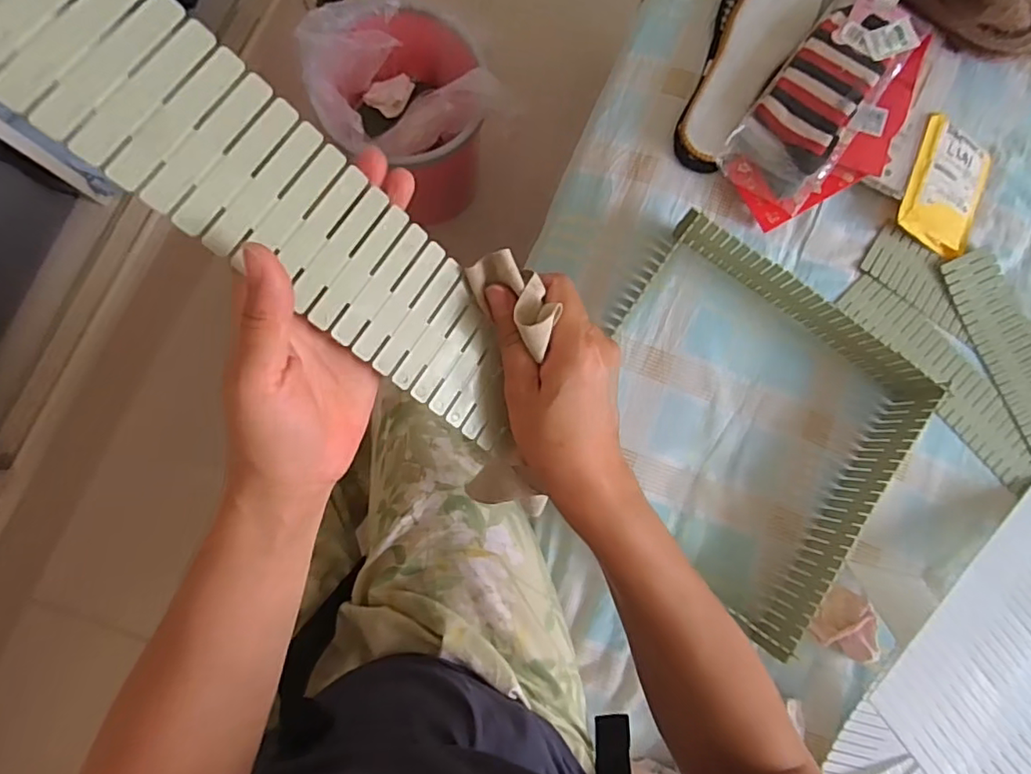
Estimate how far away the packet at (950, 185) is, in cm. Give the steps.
Edges: (963, 133), (926, 248)
Physical size ~ 13.3 cm
Size in pixels = sqrt((963 - 926)**2 + (248 - 133)**2) = 121 px
Focal length ~ 580 px
Distance from the camera = focal length * physical size / size in pixels = 580 * 13.3 / 121 = 63.8 cm
